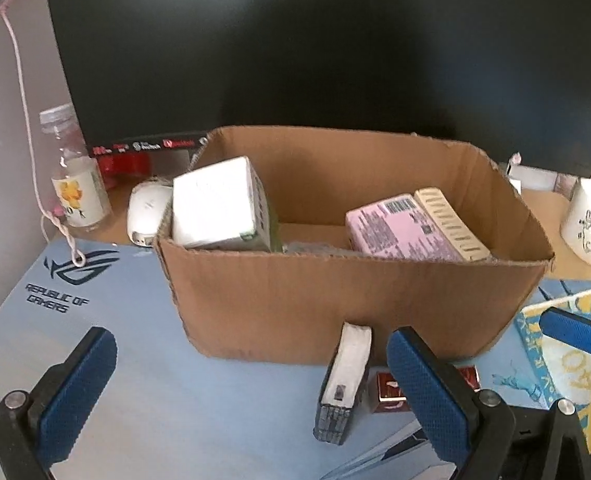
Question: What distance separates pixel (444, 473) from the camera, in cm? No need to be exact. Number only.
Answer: 14

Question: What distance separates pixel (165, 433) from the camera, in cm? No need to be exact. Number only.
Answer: 16

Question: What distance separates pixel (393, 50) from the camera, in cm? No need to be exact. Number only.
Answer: 21

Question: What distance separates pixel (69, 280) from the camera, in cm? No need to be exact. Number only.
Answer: 25

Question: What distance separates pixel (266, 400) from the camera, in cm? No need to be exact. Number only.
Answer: 19

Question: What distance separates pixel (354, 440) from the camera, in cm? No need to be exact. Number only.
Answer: 17

